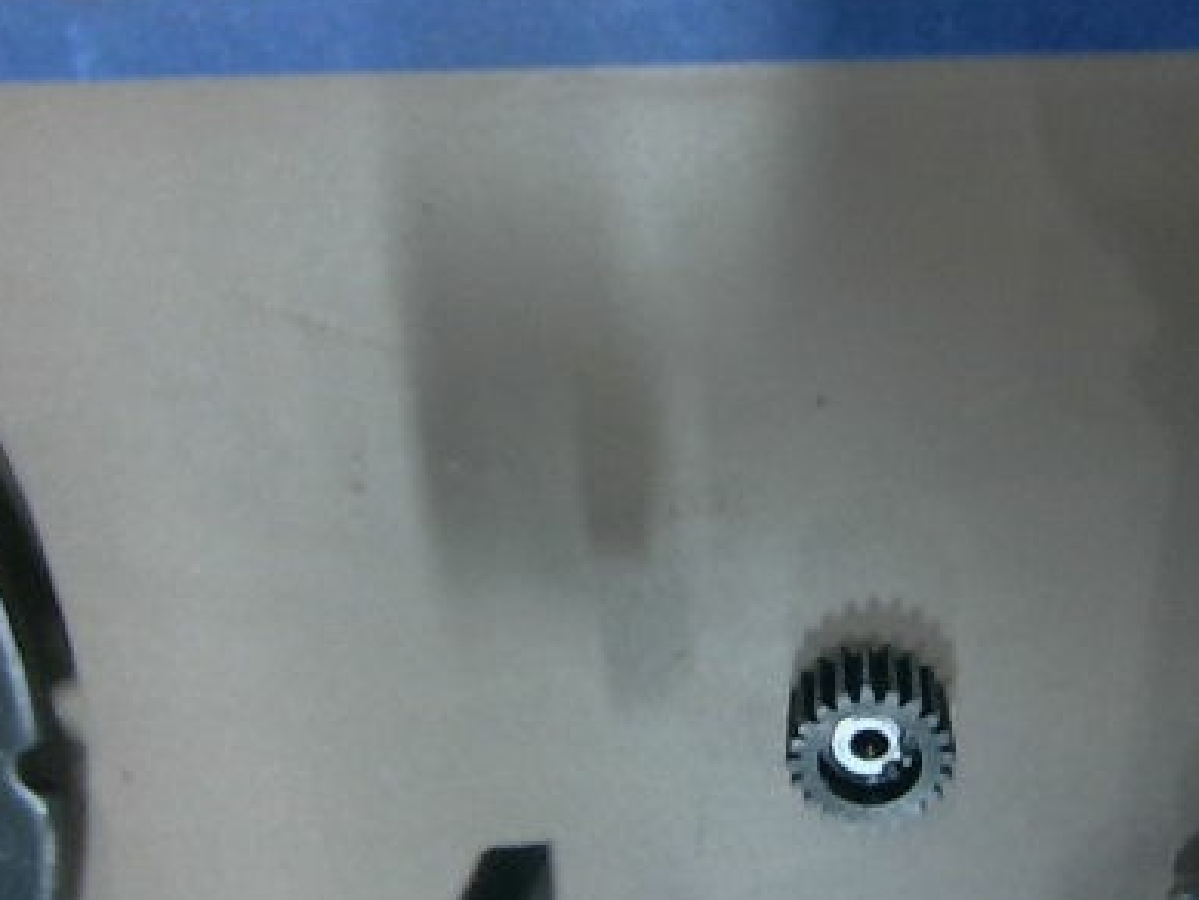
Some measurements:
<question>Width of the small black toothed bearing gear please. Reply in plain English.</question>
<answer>Side to side, the width of the small black toothed bearing gear is about 2.1 centimetres.</answer>
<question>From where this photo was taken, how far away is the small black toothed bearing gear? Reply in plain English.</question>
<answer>The distance between the lens and the small black toothed bearing gear is 18.4 centimetres.</answer>
